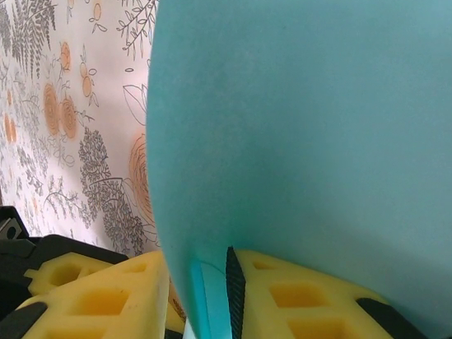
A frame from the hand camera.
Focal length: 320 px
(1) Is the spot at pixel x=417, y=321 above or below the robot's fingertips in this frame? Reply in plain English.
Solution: The spot at pixel x=417, y=321 appears below the robot's fingertips in the frame.
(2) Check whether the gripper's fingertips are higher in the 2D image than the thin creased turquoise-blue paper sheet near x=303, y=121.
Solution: No.
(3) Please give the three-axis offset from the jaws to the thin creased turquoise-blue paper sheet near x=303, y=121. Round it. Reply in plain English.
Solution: Approximately 2 cm to the right, 5 cm up and 0 cm back.
